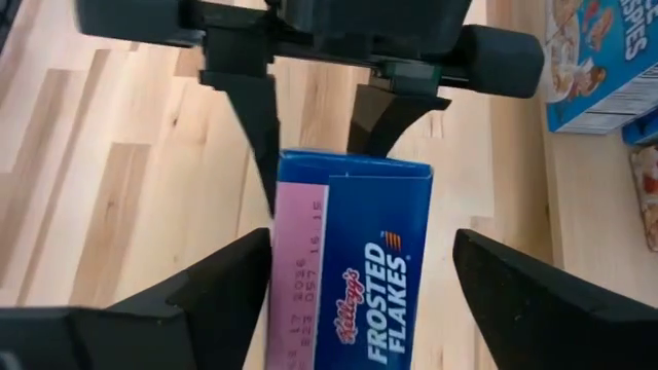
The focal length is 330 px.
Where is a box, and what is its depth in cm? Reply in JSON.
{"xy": [353, 199], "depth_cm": 8.3}
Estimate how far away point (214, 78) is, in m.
0.12
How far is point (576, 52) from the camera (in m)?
0.23
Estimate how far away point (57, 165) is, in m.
0.30
